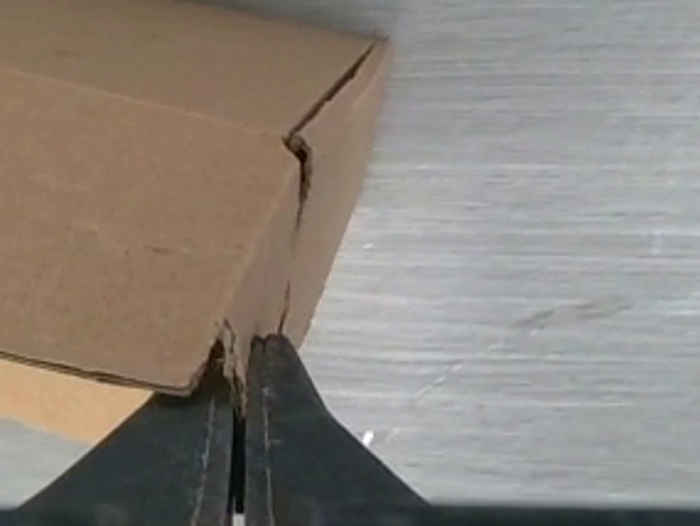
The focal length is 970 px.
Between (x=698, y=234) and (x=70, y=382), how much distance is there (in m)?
0.262

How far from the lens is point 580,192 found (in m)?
0.330

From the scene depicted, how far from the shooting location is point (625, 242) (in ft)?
1.095

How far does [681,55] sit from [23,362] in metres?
0.259

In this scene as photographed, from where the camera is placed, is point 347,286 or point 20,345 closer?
point 20,345

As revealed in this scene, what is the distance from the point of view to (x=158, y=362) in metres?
0.116

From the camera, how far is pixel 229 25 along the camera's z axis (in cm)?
27.5

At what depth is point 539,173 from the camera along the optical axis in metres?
0.330

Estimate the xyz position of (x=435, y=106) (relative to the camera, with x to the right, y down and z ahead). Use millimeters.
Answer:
(28, -53, 326)

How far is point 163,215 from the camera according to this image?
13.4 cm

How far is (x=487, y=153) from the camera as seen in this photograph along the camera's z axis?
0.329 meters

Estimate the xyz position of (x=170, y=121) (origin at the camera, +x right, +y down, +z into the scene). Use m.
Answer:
(-0.028, -0.022, 0.149)

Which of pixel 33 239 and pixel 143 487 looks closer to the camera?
pixel 143 487

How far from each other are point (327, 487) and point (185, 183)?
6.6 cm

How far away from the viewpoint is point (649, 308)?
1.114 feet

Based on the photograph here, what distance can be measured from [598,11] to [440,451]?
16.5 cm

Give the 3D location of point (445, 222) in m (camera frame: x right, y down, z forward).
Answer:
(0.032, -0.014, 0.338)

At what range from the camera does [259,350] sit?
13.0cm

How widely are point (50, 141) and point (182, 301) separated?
0.127ft

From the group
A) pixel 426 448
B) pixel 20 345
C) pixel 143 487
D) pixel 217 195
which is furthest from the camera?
pixel 426 448

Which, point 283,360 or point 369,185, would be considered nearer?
point 283,360

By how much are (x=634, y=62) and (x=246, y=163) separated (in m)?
0.208

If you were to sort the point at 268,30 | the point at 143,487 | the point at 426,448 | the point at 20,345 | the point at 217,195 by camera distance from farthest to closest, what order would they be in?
1. the point at 426,448
2. the point at 268,30
3. the point at 217,195
4. the point at 20,345
5. the point at 143,487
